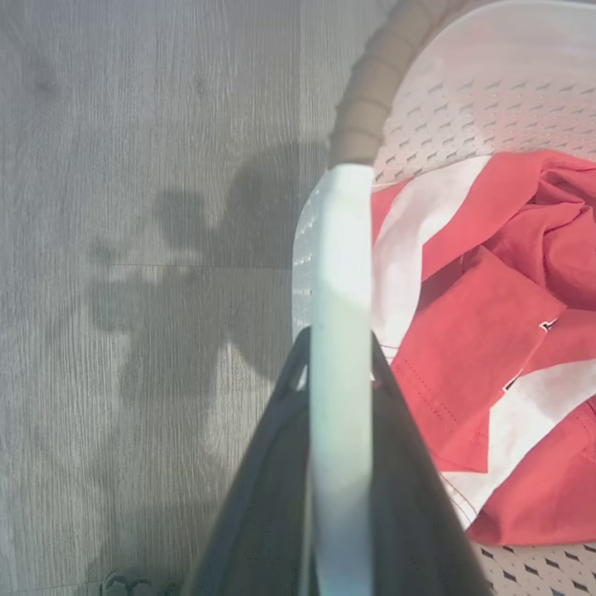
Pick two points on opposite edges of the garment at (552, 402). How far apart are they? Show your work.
Physical span ≈ 19.3 cm
Endpoints: (502, 154), (581, 540)
Span in pixels = √((581 − 502)² + (540 − 154)²) = 394 px
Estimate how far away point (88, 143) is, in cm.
36.5
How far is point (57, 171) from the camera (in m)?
0.359
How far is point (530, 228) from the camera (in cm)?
19.4
